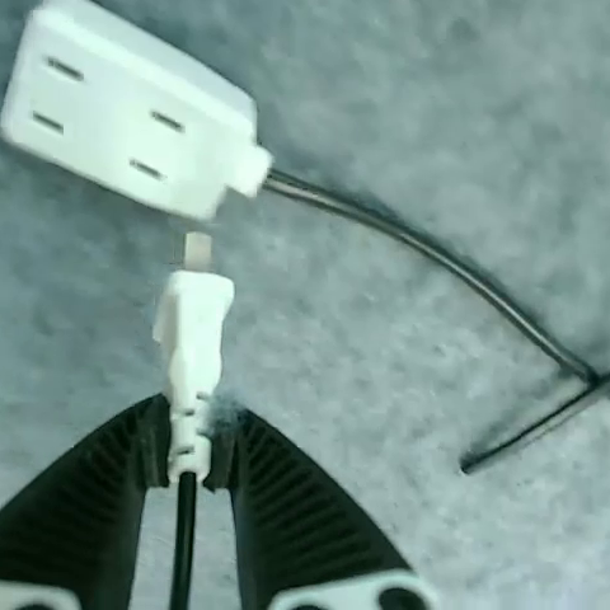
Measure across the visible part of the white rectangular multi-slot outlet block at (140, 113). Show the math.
Physical span ≈ 5.8 cm
Opposite edges: (15, 56), (267, 171)
Span in the image = √((267 − 15)² + (171 − 56)²) = 277 px
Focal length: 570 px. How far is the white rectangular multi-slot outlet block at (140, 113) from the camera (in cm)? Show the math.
Distance from the camera = focal length × physical span ÷ span in the image = 570 × 5.8 ÷ 277 = 11.9 cm
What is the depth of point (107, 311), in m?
0.16
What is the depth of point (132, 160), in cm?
12.6
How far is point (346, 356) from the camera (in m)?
0.17
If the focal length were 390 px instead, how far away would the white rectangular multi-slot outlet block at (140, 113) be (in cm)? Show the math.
Distance from the camera = focal length × physical span ÷ span in the image = 390 × 5.8 ÷ 277 = 8.2 cm
